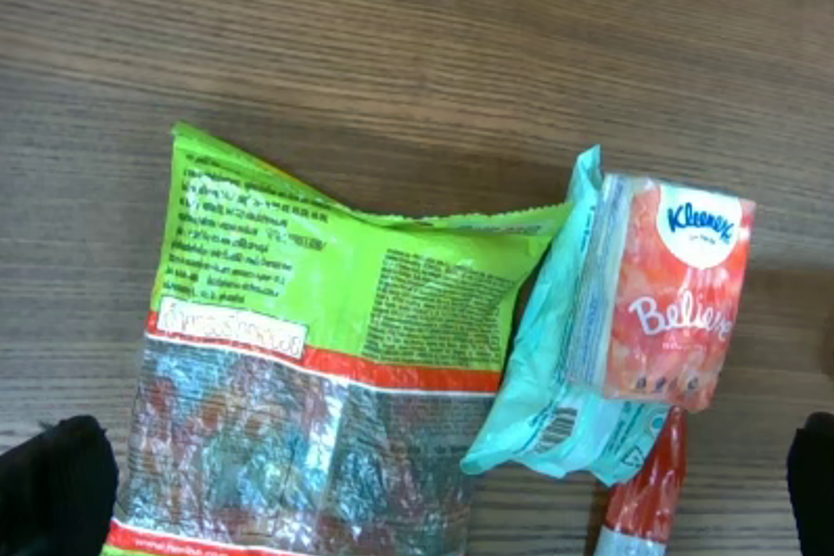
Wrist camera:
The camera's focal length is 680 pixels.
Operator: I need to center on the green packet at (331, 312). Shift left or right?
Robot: left
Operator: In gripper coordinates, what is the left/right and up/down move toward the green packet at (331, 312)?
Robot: left: 0.042 m, then down: 0.060 m
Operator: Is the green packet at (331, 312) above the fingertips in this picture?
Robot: yes
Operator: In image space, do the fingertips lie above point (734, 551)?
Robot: yes
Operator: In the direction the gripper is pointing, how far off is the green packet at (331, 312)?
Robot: 0.121 m
